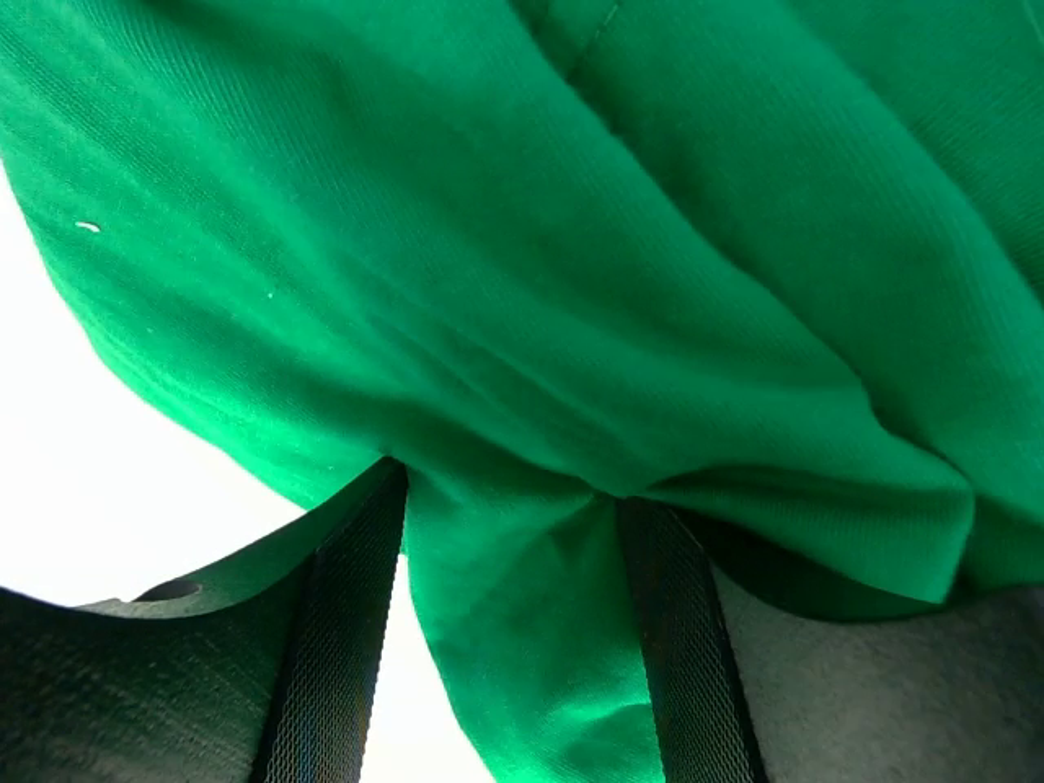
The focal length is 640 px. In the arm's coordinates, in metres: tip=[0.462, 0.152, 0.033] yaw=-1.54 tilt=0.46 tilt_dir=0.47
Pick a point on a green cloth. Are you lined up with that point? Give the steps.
Green cloth: pixel (563, 253)
Where the gripper would land: (509, 473)
Offset right in the picture ≈ 0.014 m
Offset up in the picture ≈ 0.059 m
Picture right, in the arm's axes = (cos(yaw), sin(yaw)) = (cos(-1.54), sin(-1.54)) = (0.031, -1.000)
Picture up, in the arm's axes = (-sin(yaw), cos(yaw)) = (1.000, 0.031)
Move = offset right · picture right + offset up · picture up = 0.014 · (0.031, -1.000) + 0.059 · (1.000, 0.031) = (0.059, -0.012) m
New position = tip + move = (0.462, 0.152) + (0.059, -0.012) = (0.521, 0.140) m
Distance to move = √(0.059² + (-0.012)²) = 0.060 m
Lined up (within 0.02 m)? 0.060 ≥ 0.02, so no
